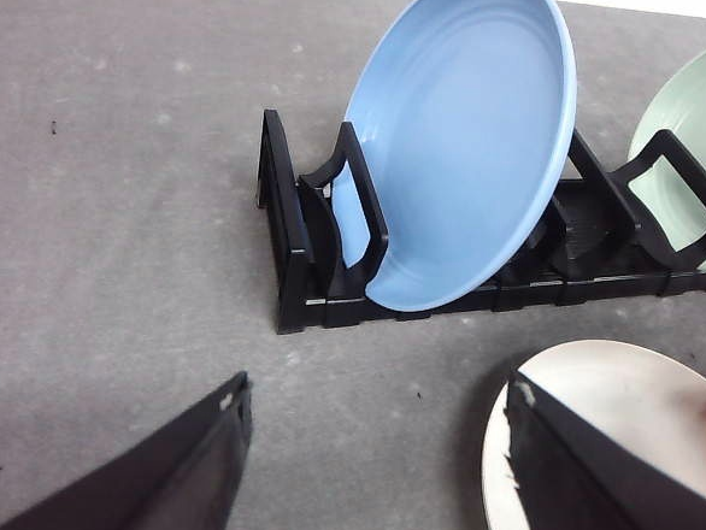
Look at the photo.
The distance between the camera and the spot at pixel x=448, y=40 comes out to 348 millimetres.
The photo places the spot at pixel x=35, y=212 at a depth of 367 millimetres.
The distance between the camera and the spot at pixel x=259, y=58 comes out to 524 millimetres.
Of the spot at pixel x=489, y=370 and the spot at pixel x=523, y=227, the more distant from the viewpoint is the spot at pixel x=489, y=370.
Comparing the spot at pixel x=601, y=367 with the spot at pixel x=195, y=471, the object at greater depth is the spot at pixel x=601, y=367.
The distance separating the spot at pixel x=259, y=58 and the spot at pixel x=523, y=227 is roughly 365 millimetres.
